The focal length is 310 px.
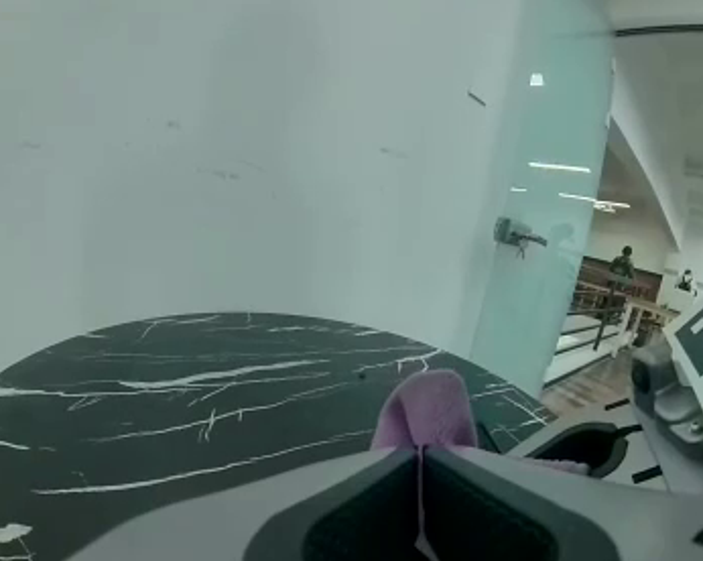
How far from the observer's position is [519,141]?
0.958m

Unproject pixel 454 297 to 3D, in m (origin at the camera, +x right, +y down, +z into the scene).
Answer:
(0.342, 0.057, 0.986)

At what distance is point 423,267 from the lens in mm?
902

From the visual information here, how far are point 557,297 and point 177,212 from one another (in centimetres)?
155.9

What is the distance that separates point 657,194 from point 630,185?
33.6 centimetres

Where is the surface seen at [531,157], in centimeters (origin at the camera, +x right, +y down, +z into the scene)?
(66.2, -48.6, 99.7)

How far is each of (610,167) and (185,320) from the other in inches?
149.48

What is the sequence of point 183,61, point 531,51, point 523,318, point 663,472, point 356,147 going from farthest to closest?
1. point 523,318
2. point 531,51
3. point 356,147
4. point 183,61
5. point 663,472

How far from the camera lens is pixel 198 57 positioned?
533mm

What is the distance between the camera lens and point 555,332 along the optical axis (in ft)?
4.547

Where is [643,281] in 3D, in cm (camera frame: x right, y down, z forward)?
(383.8, -4.8, 295.1)

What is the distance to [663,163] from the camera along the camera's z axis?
230.0 cm

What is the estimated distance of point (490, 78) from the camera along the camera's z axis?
841 mm

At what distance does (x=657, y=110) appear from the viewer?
5.952ft

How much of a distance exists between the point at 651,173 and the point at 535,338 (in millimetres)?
2849

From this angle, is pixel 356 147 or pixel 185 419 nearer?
pixel 185 419

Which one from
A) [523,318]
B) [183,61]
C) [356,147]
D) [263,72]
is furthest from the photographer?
[523,318]

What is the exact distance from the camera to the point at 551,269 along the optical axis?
1.223 m

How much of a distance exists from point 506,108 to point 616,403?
1.088m

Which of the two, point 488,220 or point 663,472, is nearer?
point 663,472

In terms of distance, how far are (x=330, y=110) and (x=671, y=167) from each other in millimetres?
4334

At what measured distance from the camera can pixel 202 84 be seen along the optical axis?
553 millimetres

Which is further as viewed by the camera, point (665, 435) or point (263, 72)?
point (263, 72)
